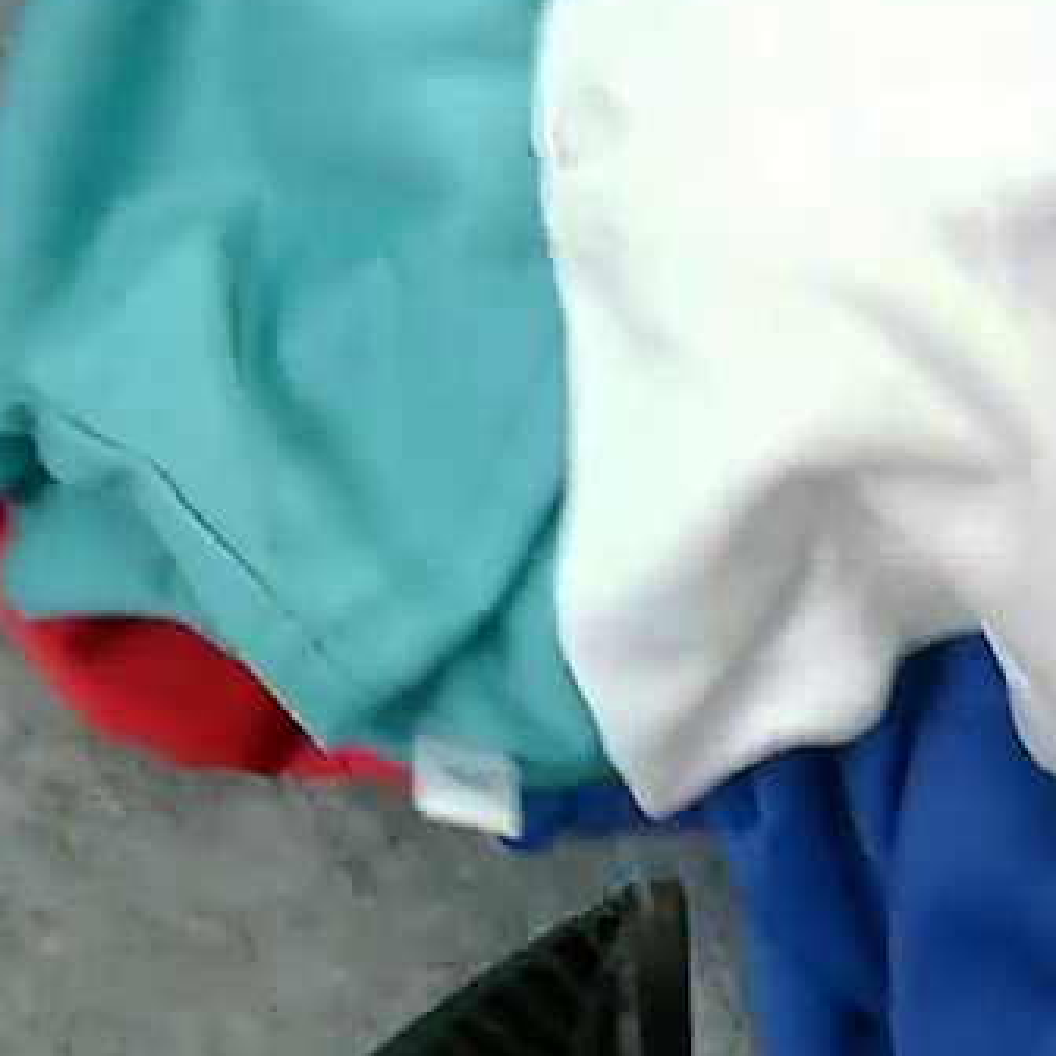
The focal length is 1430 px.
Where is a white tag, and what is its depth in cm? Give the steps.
Location: (466, 784)
Edge pixels: (413, 773), (519, 802)
Size in pixels = sqrt((519 - 413)**2 + (802 - 773)**2) = 110 px
Physical size ~ 1.7 cm
Depth = focal length * physical size / size in pixels = 1430 * 1.7 / 110 = 22.1 cm
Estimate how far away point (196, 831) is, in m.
0.270
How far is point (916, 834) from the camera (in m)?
0.226
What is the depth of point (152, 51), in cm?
22.7
